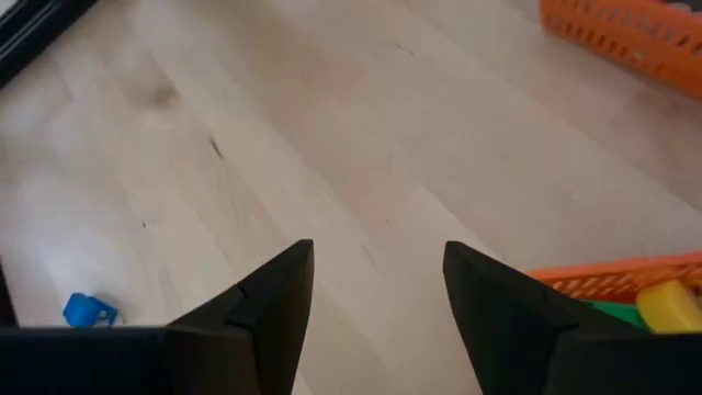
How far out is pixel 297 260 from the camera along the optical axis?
0.09 metres

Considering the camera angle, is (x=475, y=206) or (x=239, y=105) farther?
(x=239, y=105)

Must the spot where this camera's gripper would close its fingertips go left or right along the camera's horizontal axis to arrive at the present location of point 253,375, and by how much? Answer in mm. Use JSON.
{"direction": "left", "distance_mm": 26}

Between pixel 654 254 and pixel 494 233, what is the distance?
81mm

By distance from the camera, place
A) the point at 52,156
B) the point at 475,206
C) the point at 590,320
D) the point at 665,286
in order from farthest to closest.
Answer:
the point at 52,156 > the point at 475,206 > the point at 665,286 > the point at 590,320

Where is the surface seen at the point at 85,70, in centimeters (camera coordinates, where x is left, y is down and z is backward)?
(28.4, -13.6, -37.9)

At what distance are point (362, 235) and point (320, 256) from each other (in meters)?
0.03

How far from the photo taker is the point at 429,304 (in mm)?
214

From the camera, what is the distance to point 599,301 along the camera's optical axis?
0.17m

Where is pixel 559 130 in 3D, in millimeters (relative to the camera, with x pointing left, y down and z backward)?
(-133, -42, -223)

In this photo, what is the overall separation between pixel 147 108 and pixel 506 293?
1.184ft

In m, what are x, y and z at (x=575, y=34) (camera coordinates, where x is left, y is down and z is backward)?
(-0.148, -0.106, -0.230)

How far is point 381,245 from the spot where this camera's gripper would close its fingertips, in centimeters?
12.5

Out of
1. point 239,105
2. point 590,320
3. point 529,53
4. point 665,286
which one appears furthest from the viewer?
point 239,105

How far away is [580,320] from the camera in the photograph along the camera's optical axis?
0.197 feet

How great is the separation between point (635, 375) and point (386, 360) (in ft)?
0.61

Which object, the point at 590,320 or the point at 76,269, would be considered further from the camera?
the point at 76,269

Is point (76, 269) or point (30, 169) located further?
point (30, 169)

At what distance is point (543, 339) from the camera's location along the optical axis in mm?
60

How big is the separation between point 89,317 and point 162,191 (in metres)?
0.11

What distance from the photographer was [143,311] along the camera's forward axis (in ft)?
0.89

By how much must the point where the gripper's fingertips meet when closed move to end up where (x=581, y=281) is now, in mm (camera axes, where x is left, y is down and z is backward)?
(-92, 18, -46)

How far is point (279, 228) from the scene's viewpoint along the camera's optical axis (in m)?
0.26

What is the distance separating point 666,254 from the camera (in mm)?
188

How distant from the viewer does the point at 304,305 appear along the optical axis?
0.09m

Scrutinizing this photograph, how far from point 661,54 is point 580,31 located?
4.7cm

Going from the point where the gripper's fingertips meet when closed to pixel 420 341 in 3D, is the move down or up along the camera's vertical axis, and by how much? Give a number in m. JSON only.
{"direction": "down", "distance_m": 0.067}
